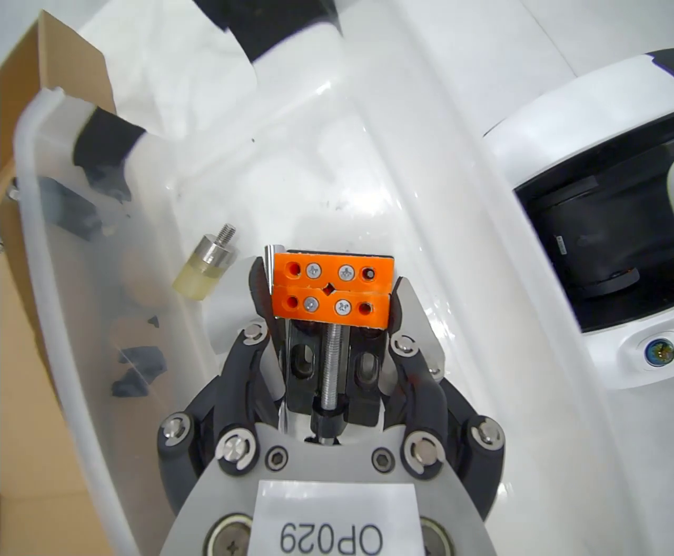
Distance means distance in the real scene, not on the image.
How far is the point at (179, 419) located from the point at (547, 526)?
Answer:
Around 8.7 inches.
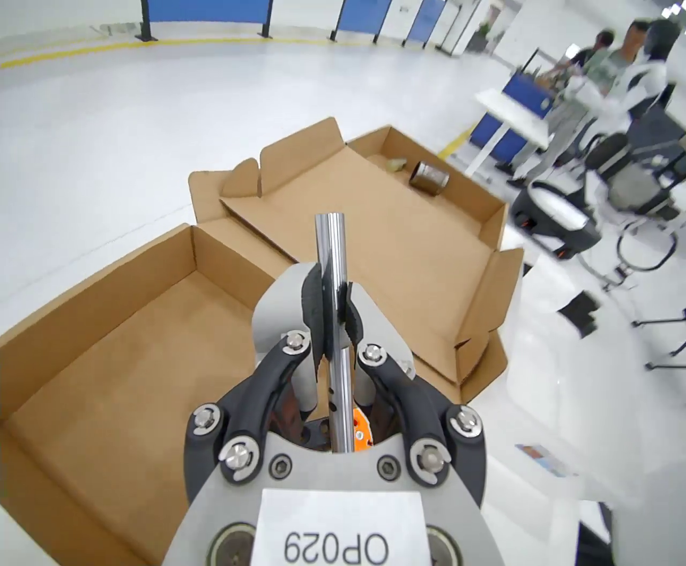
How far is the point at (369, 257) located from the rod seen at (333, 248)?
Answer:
Around 8.2 inches.
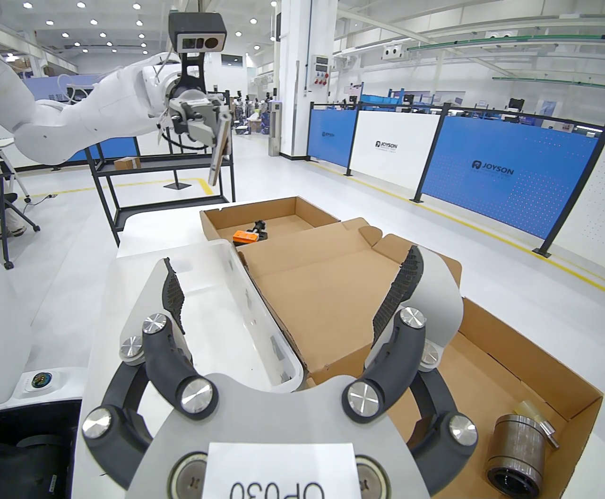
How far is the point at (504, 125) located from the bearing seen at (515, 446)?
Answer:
Around 121.4 inches.
